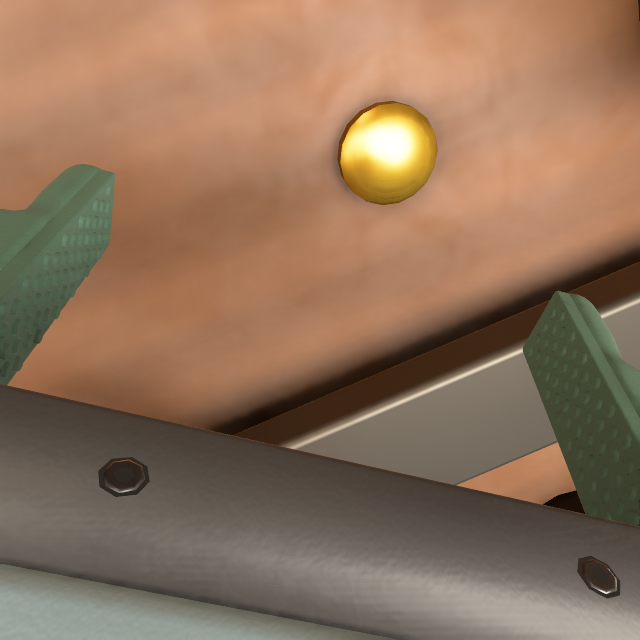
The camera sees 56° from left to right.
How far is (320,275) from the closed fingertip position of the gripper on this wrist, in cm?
8.5

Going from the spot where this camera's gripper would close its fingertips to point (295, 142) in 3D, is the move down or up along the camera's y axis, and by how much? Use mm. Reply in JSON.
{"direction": "up", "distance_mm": 49}

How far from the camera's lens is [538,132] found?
0.226 metres

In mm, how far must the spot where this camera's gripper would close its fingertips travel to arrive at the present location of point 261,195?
76

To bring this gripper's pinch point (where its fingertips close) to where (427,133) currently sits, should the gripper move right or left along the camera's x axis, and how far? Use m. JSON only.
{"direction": "right", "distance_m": 0.034}

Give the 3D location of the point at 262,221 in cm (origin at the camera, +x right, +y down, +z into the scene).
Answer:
(-2.1, -3.6, 22.2)

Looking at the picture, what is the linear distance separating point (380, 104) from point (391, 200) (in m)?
0.034

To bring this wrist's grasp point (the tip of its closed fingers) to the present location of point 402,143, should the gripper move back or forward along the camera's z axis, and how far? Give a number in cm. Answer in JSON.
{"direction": "forward", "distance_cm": 5.8}

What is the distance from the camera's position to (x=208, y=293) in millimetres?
231

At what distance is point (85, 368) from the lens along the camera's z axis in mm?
236

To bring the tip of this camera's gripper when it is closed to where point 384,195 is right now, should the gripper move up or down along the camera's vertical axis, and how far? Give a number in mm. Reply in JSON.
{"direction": "up", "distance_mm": 32}

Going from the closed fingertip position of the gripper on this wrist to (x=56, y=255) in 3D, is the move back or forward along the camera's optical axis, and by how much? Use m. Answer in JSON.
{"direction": "back", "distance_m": 0.038}

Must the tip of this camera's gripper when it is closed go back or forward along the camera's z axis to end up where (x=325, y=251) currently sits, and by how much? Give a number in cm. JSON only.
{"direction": "forward", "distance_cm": 8.0}

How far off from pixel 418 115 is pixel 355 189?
33 millimetres

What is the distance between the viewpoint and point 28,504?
0.175 feet

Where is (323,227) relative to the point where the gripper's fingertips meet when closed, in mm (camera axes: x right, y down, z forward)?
(-2, -22, 75)

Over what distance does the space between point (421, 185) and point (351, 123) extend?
0.114 feet

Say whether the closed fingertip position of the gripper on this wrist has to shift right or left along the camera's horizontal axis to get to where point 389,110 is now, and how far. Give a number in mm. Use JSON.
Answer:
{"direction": "right", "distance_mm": 20}

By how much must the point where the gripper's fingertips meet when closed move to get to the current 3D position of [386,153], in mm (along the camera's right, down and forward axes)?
(20, -45, 58)

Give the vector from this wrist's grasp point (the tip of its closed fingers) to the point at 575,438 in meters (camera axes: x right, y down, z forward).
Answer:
(0.051, 0.039, -0.024)
